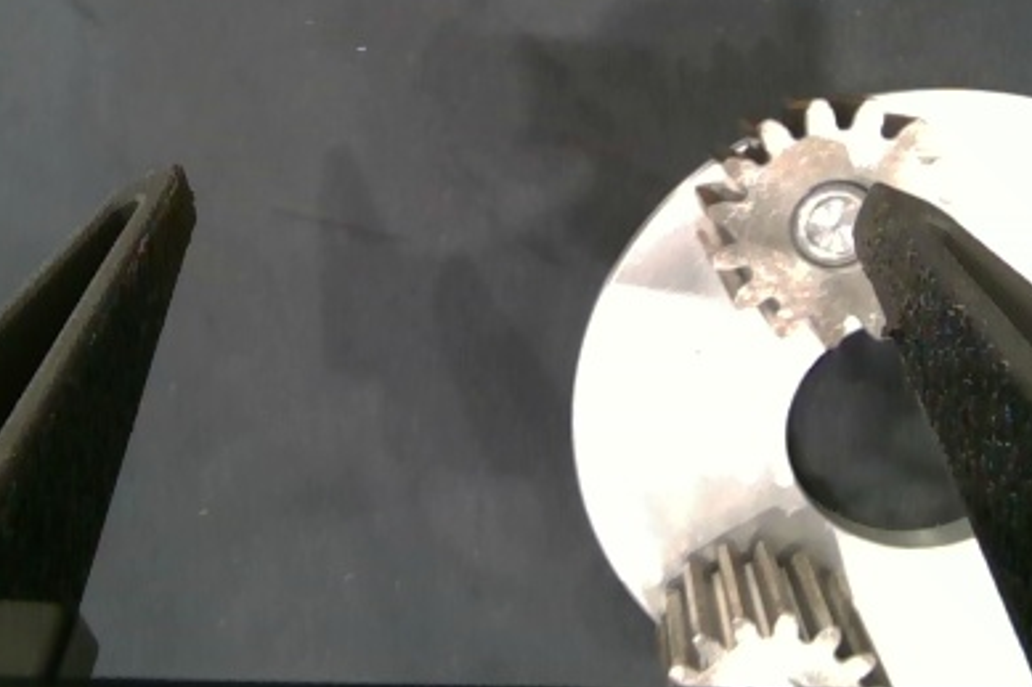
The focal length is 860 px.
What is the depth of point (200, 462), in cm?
20.9
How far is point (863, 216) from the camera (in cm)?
12.4
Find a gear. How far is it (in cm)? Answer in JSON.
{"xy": [781, 208], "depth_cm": 14.7}
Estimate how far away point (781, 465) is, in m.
0.18
